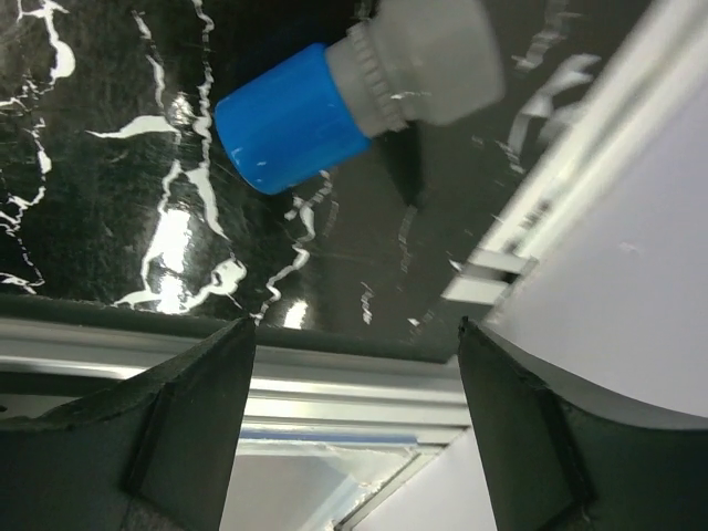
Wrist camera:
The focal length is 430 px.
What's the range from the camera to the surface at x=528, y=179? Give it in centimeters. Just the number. 15.3
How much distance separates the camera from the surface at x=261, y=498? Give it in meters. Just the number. 0.359
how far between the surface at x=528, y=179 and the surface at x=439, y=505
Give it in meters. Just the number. 0.274
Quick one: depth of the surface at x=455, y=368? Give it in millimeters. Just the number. 277
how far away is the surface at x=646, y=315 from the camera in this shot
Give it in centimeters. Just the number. 20.0
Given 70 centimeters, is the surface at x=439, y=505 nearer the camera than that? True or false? True.
